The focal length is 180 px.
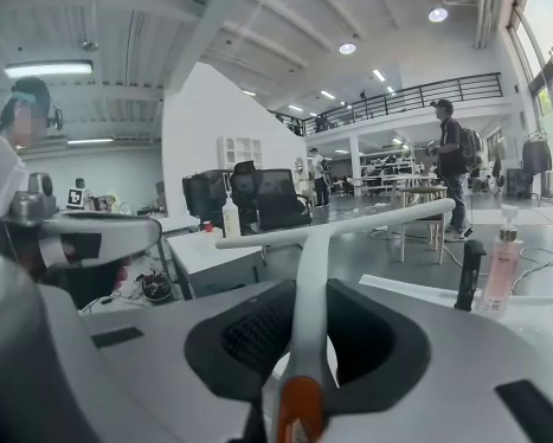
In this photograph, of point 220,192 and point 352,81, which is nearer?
point 220,192

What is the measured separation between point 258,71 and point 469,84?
23.697 ft

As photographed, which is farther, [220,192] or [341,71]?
[341,71]

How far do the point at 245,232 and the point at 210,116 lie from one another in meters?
2.546

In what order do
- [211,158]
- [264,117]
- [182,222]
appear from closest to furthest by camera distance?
1. [182,222]
2. [211,158]
3. [264,117]

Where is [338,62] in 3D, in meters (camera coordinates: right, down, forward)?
(1.914, -5.536, 4.501)

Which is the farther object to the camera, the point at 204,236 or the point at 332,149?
the point at 332,149

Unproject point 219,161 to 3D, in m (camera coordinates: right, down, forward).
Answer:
(-1.212, -1.203, 3.608)

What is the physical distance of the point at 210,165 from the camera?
3.388 meters

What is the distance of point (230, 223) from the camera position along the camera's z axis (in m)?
1.118

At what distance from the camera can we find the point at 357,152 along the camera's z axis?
5.294 meters

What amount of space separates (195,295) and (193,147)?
2998mm

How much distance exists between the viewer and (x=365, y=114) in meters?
4.975

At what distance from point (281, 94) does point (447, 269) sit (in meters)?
8.146

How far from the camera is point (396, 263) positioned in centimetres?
140.2

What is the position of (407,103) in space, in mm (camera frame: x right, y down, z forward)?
(3869, -3520, 3722)

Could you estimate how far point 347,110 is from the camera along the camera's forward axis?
5417 millimetres

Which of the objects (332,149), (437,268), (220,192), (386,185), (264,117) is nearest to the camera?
(437,268)

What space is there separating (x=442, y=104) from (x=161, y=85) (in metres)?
4.053

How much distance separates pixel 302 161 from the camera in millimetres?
5264

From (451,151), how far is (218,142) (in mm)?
3901

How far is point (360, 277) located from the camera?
134.9 cm

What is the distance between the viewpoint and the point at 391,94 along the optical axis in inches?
156.26
